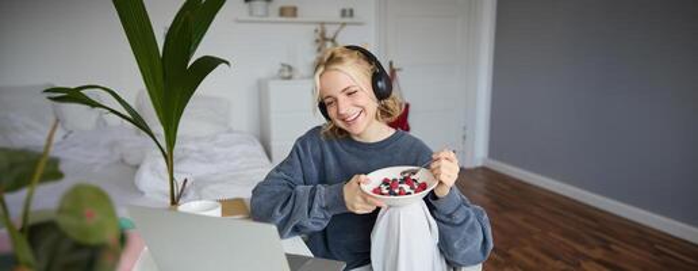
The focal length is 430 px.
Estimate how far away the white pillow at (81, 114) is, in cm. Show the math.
Opposite edges: (54, 110), (100, 100)
True size ≈ 28.5 cm
Apparent size = √((100 - 54)² + (110 - 100)²) = 47 px
Distance = focal length × true size / apparent size = 430 × 28.5 / 47 = 260.7 cm
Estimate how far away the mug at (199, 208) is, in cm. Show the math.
Opposite edges: (177, 206), (221, 211)
True size ≈ 10.1 cm
Apparent size = √((221 - 177)² + (211 - 206)²) = 44 px
Distance = focal length × true size / apparent size = 430 × 10.1 / 44 = 98.7 cm
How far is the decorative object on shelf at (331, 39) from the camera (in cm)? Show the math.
Opposite edges: (315, 28), (344, 28)
True size ≈ 23.8 cm
Apparent size = 344 - 315 = 29 px
Distance = focal length × true size / apparent size = 430 × 23.8 / 29 = 352.9 cm
